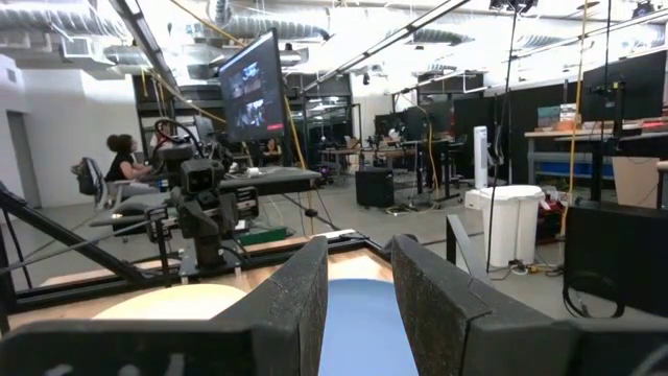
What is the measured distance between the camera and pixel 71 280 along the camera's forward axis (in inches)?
26.52

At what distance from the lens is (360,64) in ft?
16.135

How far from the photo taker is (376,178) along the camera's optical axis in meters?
3.955

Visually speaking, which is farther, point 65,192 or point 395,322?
point 65,192

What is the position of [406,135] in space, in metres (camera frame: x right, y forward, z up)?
(0.903, 4.143, 0.675)

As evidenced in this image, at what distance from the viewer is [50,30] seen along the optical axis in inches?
147.95

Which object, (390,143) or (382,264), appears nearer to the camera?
(382,264)

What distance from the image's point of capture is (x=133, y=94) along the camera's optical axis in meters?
4.804

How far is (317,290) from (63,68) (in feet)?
19.962

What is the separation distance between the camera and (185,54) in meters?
4.595

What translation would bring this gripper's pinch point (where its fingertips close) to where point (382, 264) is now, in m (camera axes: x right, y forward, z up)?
(0.092, 0.588, -0.134)

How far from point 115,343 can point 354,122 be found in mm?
5222

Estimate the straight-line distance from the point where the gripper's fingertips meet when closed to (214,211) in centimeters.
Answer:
50.3

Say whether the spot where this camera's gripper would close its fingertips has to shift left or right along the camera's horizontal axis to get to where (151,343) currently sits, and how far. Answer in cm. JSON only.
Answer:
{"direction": "left", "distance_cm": 2.9}

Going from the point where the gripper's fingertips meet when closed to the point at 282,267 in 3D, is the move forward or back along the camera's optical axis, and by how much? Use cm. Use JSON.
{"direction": "back", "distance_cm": 2.9}

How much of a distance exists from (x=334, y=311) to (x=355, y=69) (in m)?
4.947

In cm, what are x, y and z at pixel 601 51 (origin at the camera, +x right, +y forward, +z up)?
(343.1, 427.1, 176.9)

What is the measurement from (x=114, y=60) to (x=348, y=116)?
320.9 cm

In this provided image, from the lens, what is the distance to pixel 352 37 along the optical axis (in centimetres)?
452.1

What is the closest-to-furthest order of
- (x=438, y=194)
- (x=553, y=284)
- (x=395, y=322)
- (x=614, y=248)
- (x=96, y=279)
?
1. (x=395, y=322)
2. (x=96, y=279)
3. (x=614, y=248)
4. (x=553, y=284)
5. (x=438, y=194)

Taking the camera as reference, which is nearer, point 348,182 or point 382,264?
point 382,264

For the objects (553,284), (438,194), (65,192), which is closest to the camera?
(553,284)

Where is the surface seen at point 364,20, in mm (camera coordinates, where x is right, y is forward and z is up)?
(384, 4034, 2035)

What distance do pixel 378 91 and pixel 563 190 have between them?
2790 mm

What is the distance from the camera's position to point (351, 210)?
4022mm

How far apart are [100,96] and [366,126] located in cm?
381.8

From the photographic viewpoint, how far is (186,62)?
15.169ft
